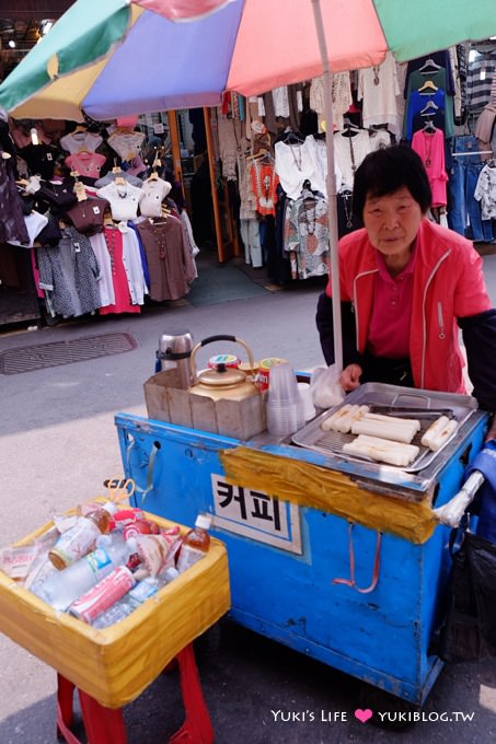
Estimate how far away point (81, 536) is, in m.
1.873
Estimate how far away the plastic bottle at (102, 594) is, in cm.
170.2
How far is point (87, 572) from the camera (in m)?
1.773
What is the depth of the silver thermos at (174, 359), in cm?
244.9
